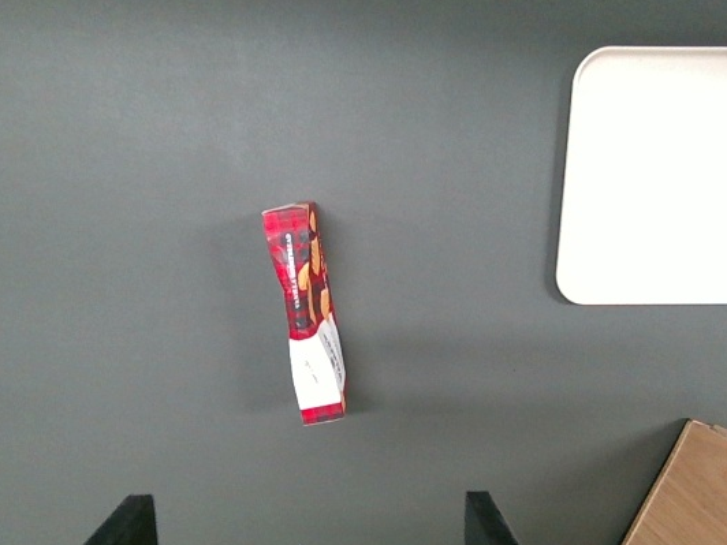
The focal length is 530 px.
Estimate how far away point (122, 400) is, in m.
0.605
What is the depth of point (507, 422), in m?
0.619
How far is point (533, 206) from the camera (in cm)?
56.3
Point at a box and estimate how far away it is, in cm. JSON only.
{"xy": [308, 313], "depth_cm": 49.1}
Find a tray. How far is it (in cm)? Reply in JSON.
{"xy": [668, 170], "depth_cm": 55.8}
